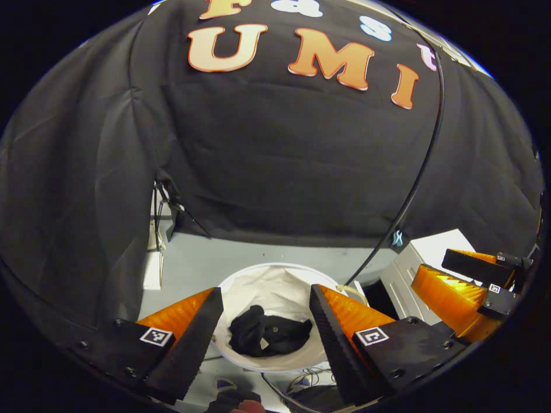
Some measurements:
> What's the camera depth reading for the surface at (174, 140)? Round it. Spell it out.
seventy-one centimetres
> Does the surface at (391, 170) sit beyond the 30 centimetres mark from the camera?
yes
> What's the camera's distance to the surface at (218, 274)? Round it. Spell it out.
eighty-one centimetres
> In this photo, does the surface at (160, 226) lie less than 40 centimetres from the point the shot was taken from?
no
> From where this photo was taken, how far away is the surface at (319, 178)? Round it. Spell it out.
eighty-five centimetres
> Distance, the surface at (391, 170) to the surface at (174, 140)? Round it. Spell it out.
one hundred one centimetres
